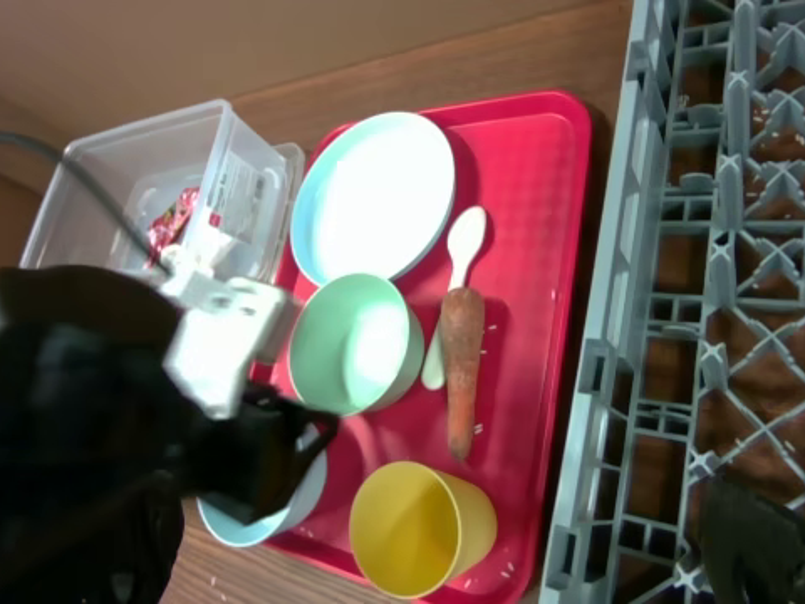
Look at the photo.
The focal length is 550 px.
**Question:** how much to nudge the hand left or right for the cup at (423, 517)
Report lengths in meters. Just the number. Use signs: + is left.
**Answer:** 0.012

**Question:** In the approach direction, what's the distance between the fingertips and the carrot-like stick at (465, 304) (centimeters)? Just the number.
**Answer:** 29.9

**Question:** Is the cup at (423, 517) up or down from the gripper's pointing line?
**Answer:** down

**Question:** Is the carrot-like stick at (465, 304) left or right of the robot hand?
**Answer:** right

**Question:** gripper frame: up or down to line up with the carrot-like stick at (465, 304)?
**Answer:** down

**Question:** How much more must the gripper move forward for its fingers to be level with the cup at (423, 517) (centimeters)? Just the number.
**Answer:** 20.9

